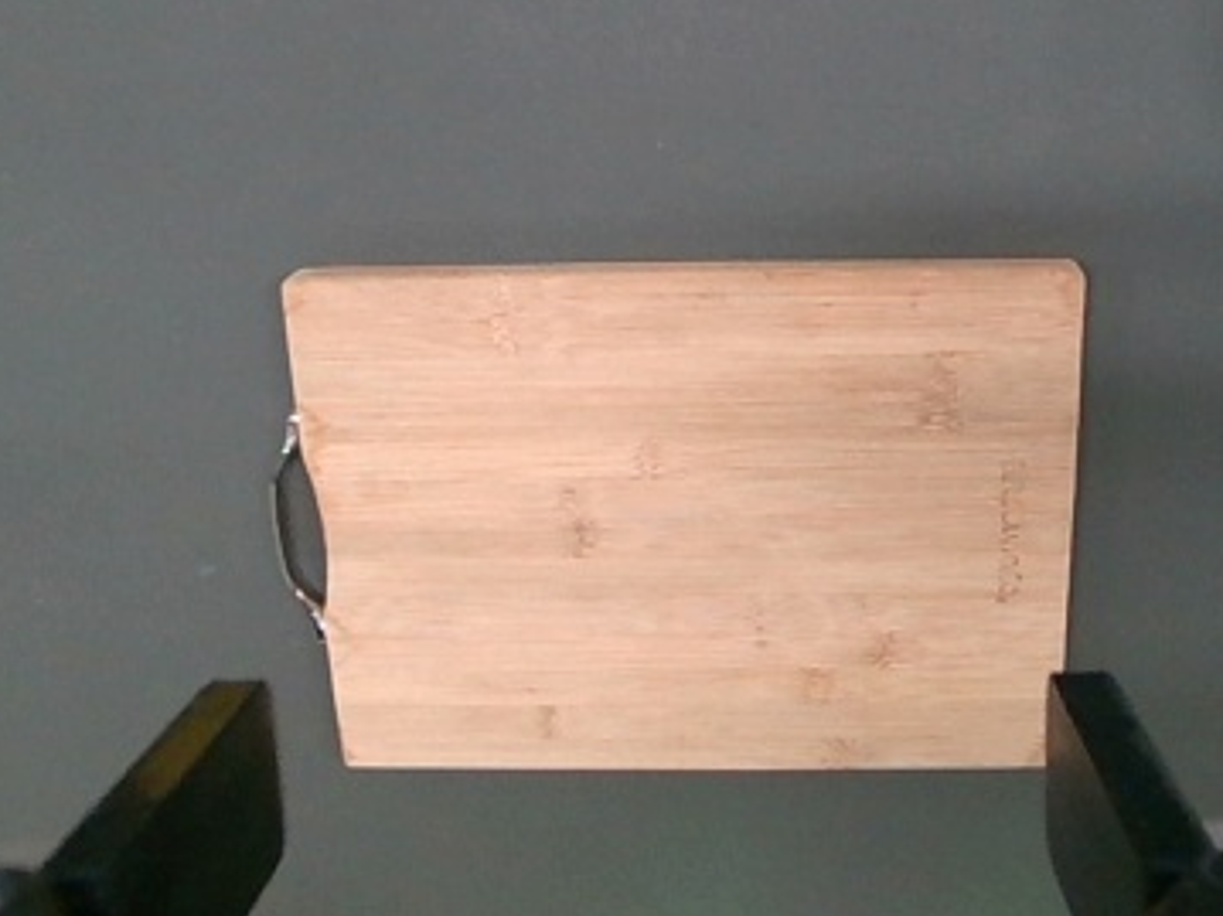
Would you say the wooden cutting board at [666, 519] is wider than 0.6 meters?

no

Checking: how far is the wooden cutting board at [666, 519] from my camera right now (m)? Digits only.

0.574

